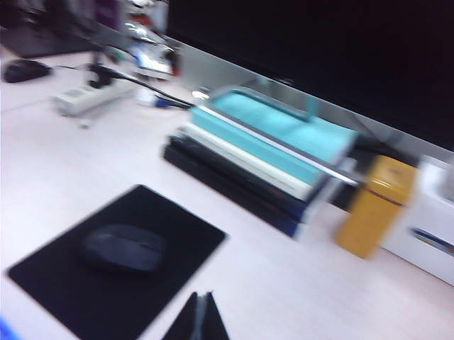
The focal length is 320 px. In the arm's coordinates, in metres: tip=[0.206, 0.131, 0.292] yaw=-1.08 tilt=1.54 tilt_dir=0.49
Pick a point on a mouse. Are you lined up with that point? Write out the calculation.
Mouse: at (122, 248)
Where the gripper would land if lowered vertically: below the image
Gap right in the image ≈ -0.092 m
Gap up in the image ≈ 0.215 m
Image right, in the arm's axes = (cos(yaw), sin(yaw)) = (cos(-1.08), sin(-1.08)) = (0.471, -0.882)
Image up, in the arm's axes = (-sin(yaw), cos(yaw)) = (0.882, 0.471)
Move = gap right × image right + gap up × image up = -0.092 × (0.471, -0.882) + 0.215 × (0.882, 0.471) = (0.146, 0.182) m
New position = tip + move = (0.206, 0.131) + (0.146, 0.182) = (0.352, 0.313) m
Distance to move = √(0.146² + 0.182²) = 0.233 m
Lined up (within 0.02 m)? 0.233 ≥ 0.02, so no
